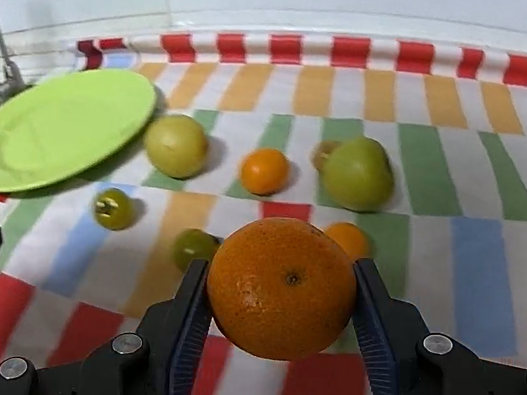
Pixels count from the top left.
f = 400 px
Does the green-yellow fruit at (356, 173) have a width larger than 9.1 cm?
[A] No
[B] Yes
A
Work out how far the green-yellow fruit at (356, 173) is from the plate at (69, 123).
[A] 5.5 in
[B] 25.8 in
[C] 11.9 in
C
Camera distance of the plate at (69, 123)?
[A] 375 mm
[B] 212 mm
A
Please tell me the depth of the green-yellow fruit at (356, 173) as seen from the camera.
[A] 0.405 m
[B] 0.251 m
B
